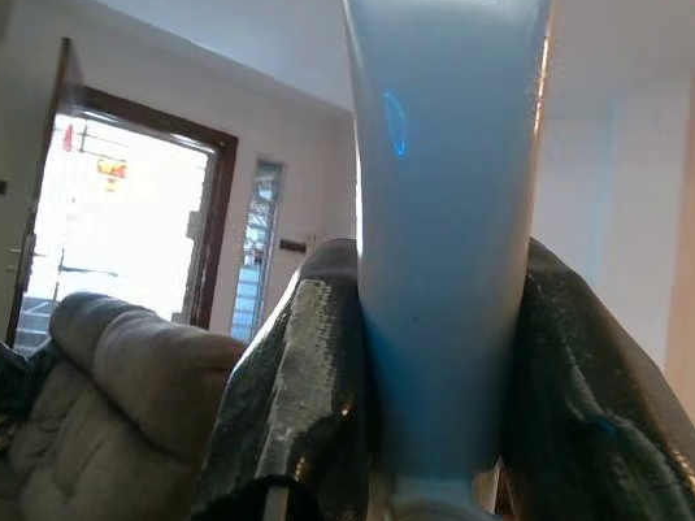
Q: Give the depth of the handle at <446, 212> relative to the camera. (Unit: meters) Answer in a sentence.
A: Relative to the camera, the handle at <446, 212> sits at a depth of 0.060 meters.
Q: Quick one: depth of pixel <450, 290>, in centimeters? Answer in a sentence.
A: The distance between the lens and pixel <450, 290> is 6.2 centimeters.
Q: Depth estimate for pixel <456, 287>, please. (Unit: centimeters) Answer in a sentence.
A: The camera sees pixel <456, 287> at a depth of 6.1 centimeters.
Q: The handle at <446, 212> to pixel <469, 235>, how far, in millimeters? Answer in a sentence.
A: The straight-line distance between the handle at <446, 212> and pixel <469, 235> is 4 millimeters.
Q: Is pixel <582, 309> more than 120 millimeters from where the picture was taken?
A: No.
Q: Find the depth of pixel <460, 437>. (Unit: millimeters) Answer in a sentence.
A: The camera sees pixel <460, 437> at a depth of 67 millimeters.
